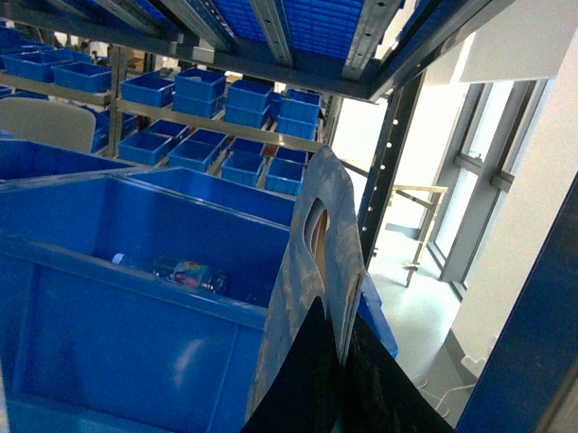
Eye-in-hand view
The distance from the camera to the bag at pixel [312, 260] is 114 mm.
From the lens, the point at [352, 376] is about 72 mm away.
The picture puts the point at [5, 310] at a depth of 348 mm.
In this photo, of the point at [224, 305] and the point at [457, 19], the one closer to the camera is the point at [224, 305].
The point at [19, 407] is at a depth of 356 mm.
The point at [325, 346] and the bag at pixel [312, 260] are 41 mm apart.
